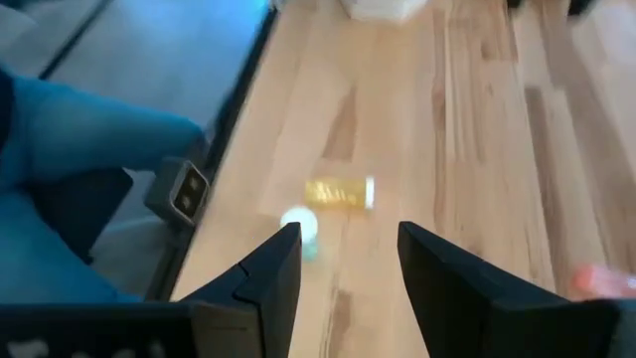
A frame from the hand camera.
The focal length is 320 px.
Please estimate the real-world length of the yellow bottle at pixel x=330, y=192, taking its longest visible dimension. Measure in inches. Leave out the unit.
2.6

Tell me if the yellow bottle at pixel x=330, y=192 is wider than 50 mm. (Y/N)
N

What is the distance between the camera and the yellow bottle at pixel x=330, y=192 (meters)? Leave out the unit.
0.313

